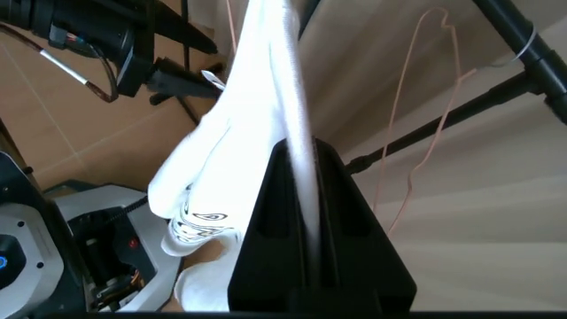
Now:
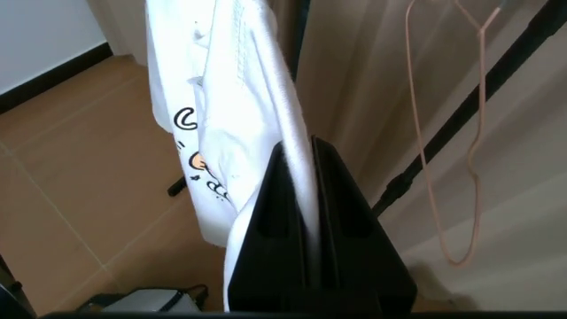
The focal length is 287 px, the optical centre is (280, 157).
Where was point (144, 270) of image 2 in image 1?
[115, 167]
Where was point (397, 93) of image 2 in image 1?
[387, 81]
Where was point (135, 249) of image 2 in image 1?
[109, 146]
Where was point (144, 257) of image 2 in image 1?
[117, 155]
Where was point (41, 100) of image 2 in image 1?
out of view
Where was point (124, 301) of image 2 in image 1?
[96, 192]
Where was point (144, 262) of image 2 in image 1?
[116, 160]
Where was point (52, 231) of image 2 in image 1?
[26, 107]
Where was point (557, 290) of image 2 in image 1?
[443, 266]
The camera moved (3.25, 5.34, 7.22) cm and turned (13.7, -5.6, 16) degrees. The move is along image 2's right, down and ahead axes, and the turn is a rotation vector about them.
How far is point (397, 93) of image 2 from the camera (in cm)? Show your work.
Same point in image 1: (387, 81)
Lens distortion: small
Corrected for the turn = (387, 81) rotated by (-13.7, 5.6, -16) degrees = (398, 119)
Parallax in y = 119 − 93 = 26 px
Pixels from centre = 119 − 157 = -38 px
Depth = (focal length × move down − pixels from centre × move ahead) / parallax = (287 × 5.34 − (-38) × 7.22) / 26 = (1532.58 − (-274.36)) / 26 = 1806.94 / 26 = 69.5 cm
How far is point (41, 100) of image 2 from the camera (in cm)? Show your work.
Same point in image 1: out of view, so can't triangulate
Depth by eye ≈ 142.2 cm
